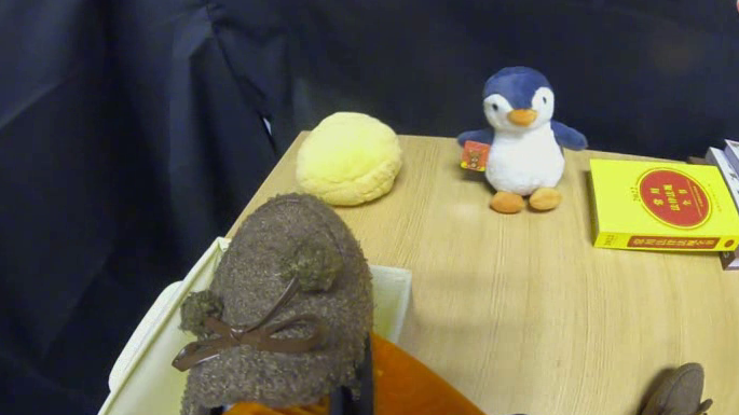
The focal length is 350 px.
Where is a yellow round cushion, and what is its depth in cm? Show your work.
Position in the image: (350, 150)
Opposite edges: (297, 158), (400, 158)
Apparent size = 400 − 297 = 103 px
Physical size ≈ 15.3 cm
Depth = focal length × physical size ÷ apparent size = 350 × 15.3 ÷ 103 = 52.0 cm
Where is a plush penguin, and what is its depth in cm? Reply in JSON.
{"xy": [528, 139], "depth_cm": 44.3}
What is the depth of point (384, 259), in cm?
47.5
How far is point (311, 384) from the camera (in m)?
0.095
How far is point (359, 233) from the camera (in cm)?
51.8
